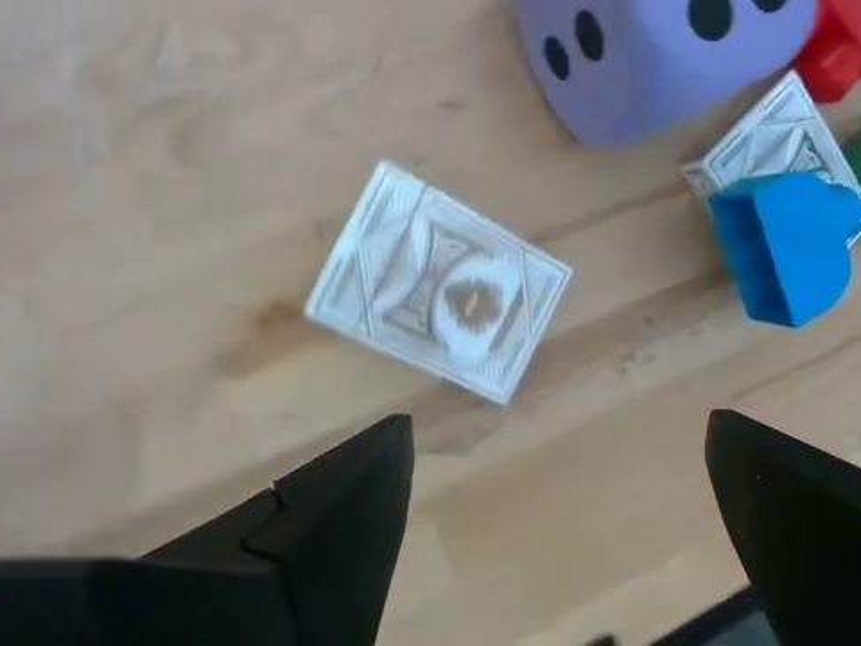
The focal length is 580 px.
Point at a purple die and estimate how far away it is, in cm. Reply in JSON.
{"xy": [639, 61], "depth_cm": 18.1}
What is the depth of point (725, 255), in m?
0.289
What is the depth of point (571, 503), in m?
0.284
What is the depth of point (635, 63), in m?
0.182
